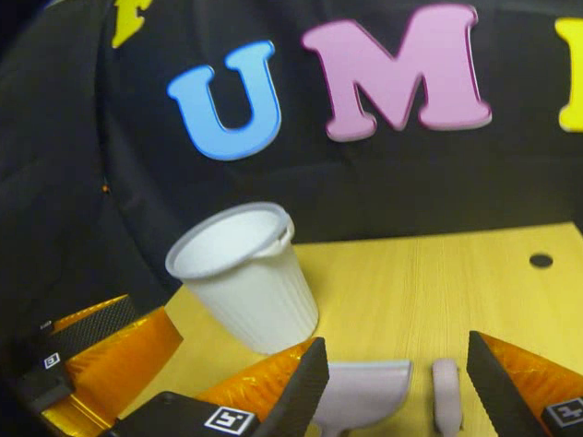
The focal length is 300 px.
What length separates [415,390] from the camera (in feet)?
0.944

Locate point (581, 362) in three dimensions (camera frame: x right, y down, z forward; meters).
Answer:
(0.338, 0.216, 0.186)

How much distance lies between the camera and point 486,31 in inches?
10.55

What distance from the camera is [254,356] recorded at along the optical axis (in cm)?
43.7

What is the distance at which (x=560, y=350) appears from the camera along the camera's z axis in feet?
0.726

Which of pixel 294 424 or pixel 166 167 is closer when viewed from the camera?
pixel 294 424

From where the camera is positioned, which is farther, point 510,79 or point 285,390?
point 510,79

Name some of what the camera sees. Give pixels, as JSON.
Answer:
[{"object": "bin", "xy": [244, 277]}, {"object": "dustpan", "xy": [362, 395]}, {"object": "matching small broom", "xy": [446, 407]}]

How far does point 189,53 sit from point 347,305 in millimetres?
613

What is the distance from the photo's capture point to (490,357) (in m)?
0.093

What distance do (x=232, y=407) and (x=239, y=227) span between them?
384mm

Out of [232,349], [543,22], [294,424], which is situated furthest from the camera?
[232,349]

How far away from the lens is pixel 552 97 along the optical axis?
27.8cm

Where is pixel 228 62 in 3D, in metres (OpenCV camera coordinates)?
(-0.140, -0.312, 0.460)

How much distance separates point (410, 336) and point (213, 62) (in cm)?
62.3

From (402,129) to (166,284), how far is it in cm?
80.1

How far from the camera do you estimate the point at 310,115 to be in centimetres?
47.8

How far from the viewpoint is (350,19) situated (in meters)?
0.338
